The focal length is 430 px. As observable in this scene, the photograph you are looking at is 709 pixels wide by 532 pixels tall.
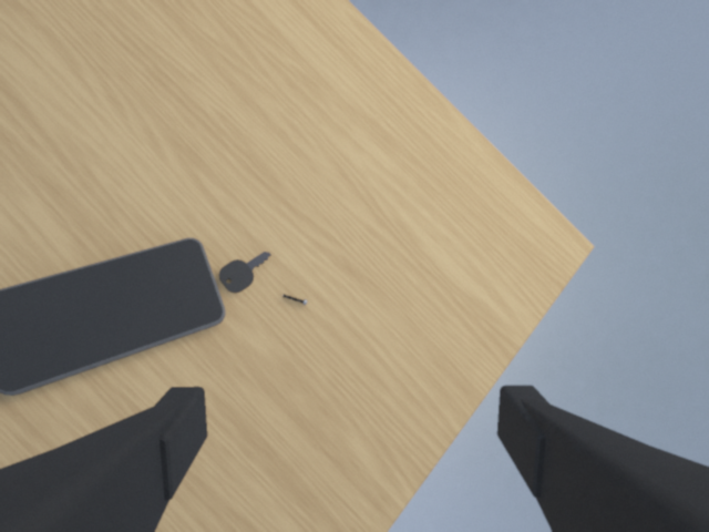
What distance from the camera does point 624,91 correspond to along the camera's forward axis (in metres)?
1.553

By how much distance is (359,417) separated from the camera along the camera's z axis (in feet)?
1.072

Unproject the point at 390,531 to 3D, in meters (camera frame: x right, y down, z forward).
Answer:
(0.078, 0.573, 0.933)

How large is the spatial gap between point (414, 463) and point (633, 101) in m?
1.718

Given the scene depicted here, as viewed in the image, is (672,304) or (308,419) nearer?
(308,419)

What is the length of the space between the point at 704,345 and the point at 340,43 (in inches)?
57.79

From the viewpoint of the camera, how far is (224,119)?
1.208ft

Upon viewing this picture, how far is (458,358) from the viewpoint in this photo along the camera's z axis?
36.1 centimetres

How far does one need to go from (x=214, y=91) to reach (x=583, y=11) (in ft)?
5.842

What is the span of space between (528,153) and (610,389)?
726 millimetres

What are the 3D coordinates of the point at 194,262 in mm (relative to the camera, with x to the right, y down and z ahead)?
(-118, -3, 320)

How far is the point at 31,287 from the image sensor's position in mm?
287

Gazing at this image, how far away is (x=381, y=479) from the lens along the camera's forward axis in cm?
31.8

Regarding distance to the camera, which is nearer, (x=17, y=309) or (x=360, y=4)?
(x=17, y=309)

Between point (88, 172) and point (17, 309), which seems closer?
point (17, 309)

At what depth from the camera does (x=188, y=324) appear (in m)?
0.306

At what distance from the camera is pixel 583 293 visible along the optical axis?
1.250 m
